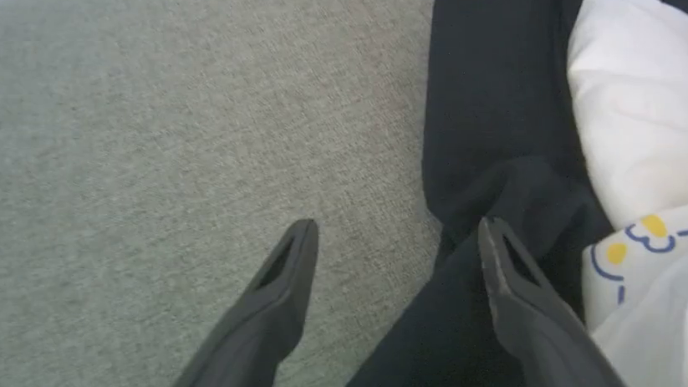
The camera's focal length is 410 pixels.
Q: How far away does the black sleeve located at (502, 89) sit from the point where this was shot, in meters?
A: ~0.151 meters.
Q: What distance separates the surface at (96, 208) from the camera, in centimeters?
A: ~17.0 centimeters.
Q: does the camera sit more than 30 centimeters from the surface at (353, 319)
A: No.
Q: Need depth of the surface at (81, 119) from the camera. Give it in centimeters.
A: ~18.9 centimeters.
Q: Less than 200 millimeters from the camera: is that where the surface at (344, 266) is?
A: Yes.
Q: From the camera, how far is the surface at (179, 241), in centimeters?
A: ~16.1 centimeters.
